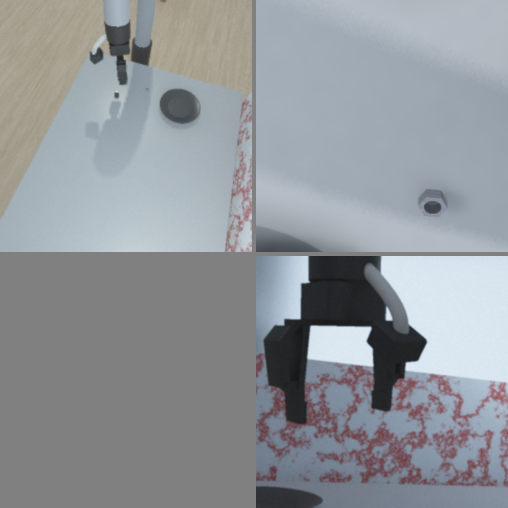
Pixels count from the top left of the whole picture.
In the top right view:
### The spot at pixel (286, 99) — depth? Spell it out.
ten inches

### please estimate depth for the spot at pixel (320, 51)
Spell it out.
nine inches

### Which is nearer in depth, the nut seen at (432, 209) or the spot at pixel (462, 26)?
the spot at pixel (462, 26)

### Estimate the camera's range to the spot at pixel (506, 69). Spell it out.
nine inches

